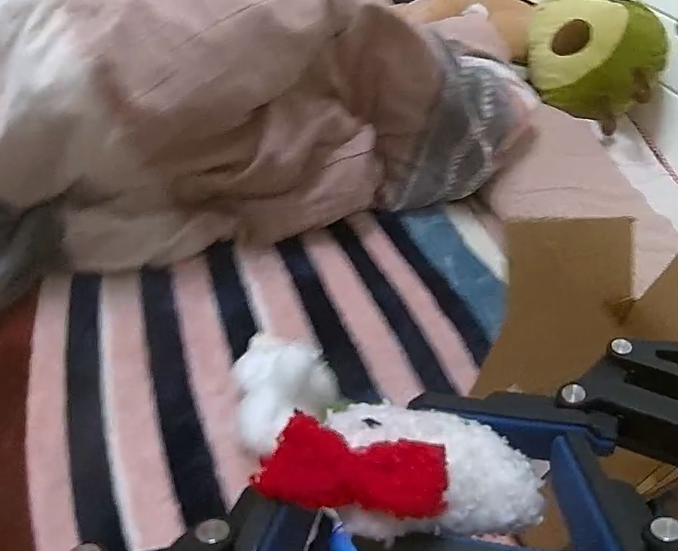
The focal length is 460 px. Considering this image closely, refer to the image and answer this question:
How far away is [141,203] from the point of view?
1.283 ft

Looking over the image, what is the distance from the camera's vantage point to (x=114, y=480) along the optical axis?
254 millimetres

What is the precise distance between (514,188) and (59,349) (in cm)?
54.1

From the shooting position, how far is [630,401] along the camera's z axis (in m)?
0.107

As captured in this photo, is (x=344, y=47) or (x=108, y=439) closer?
(x=108, y=439)

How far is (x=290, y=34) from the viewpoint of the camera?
13.83 inches

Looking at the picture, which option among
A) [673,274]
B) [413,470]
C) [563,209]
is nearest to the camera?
[413,470]

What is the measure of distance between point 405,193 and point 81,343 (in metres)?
0.387

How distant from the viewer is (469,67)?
0.470 meters

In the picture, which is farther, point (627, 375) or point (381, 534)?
point (627, 375)

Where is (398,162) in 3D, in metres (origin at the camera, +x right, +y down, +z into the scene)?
(0.066, -0.133, 0.531)

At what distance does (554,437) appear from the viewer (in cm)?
10.7

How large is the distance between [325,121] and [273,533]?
1.328ft

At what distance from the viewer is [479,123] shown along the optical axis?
0.496 metres

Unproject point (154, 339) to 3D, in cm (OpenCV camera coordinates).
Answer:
(-15.2, 4.7, 35.1)

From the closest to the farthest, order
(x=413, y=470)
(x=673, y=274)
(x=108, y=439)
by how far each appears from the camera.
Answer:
(x=413, y=470)
(x=108, y=439)
(x=673, y=274)

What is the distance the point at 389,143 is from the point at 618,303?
310 millimetres

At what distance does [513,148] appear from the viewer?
2.025 ft

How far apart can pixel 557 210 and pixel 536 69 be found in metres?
0.377

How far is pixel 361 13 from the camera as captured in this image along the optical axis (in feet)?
1.294

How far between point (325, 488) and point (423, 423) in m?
0.031

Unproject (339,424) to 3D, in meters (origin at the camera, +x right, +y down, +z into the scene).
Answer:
(-0.001, 0.036, 0.108)
